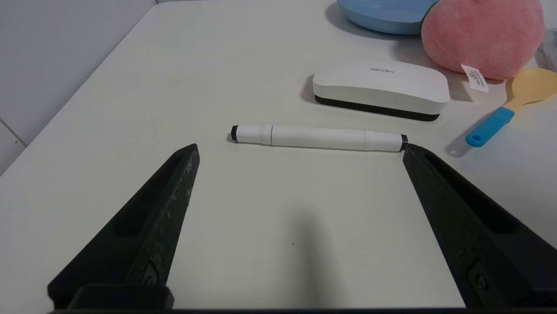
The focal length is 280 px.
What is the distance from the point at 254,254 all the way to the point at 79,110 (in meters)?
0.254

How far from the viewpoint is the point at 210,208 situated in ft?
0.669

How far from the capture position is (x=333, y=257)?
175mm

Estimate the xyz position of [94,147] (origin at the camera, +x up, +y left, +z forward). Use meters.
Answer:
(0.011, 0.168, 0.254)

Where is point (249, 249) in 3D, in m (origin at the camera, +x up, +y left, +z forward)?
(-0.058, 0.019, 0.181)

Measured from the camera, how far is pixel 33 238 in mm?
191

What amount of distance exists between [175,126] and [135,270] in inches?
8.78

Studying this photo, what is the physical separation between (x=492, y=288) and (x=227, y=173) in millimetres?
184

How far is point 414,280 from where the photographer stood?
164mm

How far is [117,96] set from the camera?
311 millimetres

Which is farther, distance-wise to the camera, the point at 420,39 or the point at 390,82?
the point at 420,39

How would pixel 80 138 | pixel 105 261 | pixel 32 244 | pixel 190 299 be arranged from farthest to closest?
1. pixel 80 138
2. pixel 32 244
3. pixel 190 299
4. pixel 105 261

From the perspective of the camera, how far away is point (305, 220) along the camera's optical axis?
0.637 feet

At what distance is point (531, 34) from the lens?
0.271 m

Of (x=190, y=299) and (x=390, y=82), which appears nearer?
(x=190, y=299)

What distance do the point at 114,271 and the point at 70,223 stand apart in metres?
0.176

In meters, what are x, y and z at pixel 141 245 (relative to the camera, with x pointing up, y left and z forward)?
(-0.022, 0.034, 0.070)

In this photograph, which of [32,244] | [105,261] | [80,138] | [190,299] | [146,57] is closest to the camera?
[105,261]

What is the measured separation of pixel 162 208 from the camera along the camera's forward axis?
83mm

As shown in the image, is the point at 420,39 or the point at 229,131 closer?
the point at 229,131

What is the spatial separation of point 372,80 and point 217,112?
154 mm

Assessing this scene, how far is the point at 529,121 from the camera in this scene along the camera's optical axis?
0.258 metres

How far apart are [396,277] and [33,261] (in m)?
0.229
